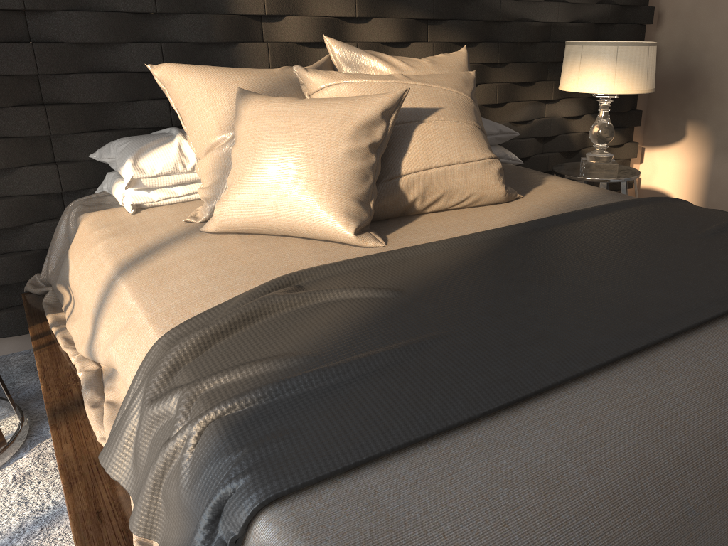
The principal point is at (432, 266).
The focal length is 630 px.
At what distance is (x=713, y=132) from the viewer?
3.71 meters

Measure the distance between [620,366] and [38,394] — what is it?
6.33 ft

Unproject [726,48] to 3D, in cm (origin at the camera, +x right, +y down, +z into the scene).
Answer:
(167, -124, 355)

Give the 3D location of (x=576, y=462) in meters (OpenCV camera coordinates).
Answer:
(0.20, 0.28, 0.89)

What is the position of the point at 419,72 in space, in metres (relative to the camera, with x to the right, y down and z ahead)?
(-0.05, -0.69, 2.22)

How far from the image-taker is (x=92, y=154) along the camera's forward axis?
86.5 inches

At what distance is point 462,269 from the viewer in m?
1.40

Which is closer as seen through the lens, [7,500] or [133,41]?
[7,500]

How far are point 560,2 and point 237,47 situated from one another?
5.70ft

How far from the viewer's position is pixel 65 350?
178 centimetres

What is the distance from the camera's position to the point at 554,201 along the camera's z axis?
2041 mm

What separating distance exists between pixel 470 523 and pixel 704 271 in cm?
91

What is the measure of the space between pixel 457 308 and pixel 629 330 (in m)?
0.32

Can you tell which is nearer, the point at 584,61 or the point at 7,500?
the point at 7,500

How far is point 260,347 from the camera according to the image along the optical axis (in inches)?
43.6

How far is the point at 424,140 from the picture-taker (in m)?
1.82

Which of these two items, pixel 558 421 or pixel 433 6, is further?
pixel 433 6

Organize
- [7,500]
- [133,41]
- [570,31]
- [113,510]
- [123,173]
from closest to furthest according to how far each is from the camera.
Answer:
[113,510] < [7,500] < [123,173] < [133,41] < [570,31]

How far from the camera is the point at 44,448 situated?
5.94 ft

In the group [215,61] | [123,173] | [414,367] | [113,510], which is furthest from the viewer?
[215,61]

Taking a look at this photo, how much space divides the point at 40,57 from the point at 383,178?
1265 mm

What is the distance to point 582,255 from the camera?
150 cm

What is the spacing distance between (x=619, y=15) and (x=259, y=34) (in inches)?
84.2
